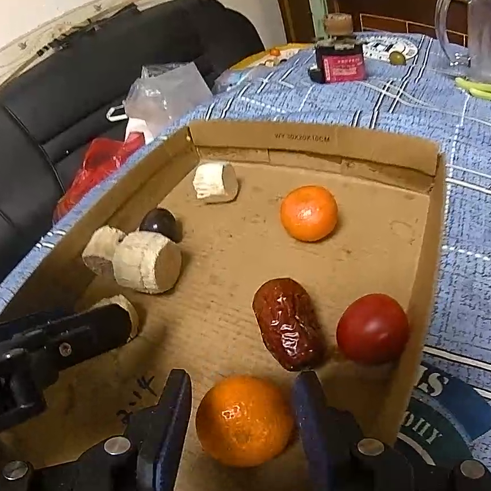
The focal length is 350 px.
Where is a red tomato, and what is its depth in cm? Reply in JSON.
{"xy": [372, 328], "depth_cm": 13.4}
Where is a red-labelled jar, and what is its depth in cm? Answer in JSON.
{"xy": [339, 59], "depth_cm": 31.8}
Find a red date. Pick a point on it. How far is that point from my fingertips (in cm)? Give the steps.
Where the fingertips would meet: pixel (242, 384), depth ≈ 12.9 cm
Red date: pixel (288, 323), depth ≈ 14.6 cm
Forward = object depth - fingertip depth = 14.6 - 12.9 = 1.7 cm
Right of the fingertips ≈ 1.9 cm
Down from the fingertips ≈ -2.2 cm
Distance = √(forward² + right² + down²) = √(1.7² + 1.9² + (-2.2)²) = 3.4 cm
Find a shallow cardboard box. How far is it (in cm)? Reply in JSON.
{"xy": [318, 141], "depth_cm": 22.6}
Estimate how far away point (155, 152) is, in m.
0.253
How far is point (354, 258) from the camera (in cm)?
18.8
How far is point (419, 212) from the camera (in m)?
0.199
